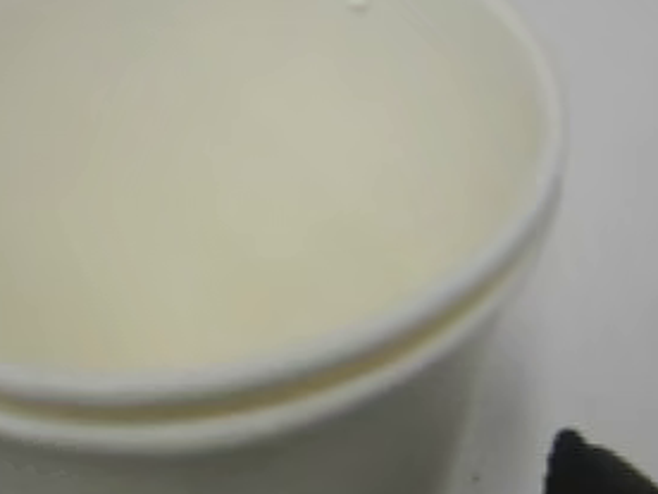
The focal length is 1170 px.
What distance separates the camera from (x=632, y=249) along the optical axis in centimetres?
22.5

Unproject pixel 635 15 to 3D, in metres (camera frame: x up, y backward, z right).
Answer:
(0.055, -0.287, 0.072)

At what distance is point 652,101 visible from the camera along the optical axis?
0.853ft

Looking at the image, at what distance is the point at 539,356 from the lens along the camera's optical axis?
20.4 cm

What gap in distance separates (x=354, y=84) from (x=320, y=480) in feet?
0.169

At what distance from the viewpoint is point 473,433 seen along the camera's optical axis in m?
0.191

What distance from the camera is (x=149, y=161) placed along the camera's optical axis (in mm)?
146

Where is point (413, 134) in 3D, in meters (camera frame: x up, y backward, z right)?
(0.013, -0.135, 0.010)

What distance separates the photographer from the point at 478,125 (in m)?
0.127

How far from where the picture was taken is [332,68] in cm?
14.0

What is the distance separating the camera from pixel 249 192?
14.9cm

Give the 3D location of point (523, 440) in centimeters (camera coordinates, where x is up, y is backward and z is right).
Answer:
(-3.1, -19.0, 3.1)

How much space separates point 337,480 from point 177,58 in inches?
2.27

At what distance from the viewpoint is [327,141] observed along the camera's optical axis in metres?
0.143
